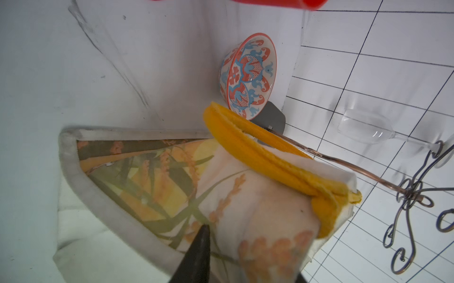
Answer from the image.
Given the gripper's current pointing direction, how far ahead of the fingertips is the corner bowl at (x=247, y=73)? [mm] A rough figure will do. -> 239
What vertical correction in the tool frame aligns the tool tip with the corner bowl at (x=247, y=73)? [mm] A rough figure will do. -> up by 63
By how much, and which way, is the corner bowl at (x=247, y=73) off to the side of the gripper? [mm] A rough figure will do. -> right by 23
